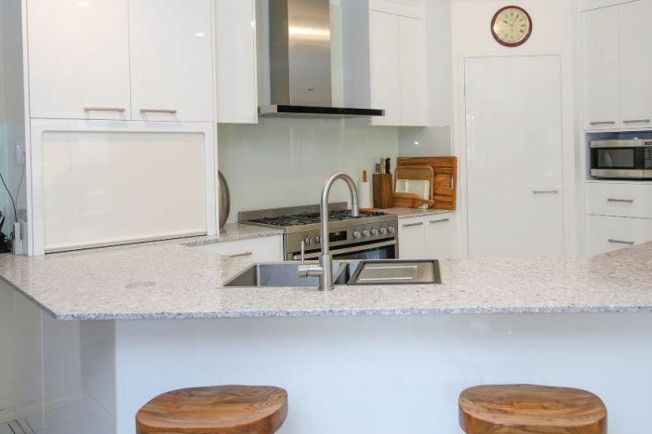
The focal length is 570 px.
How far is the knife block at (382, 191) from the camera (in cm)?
443.4
